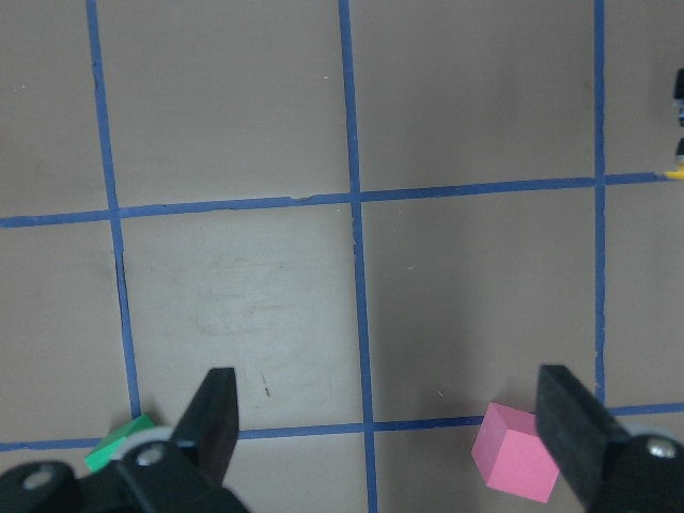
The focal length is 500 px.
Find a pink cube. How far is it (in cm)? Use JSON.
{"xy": [516, 465], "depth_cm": 45.4}
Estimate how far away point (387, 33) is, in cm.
47.3
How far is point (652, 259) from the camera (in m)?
0.497
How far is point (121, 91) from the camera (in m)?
0.478
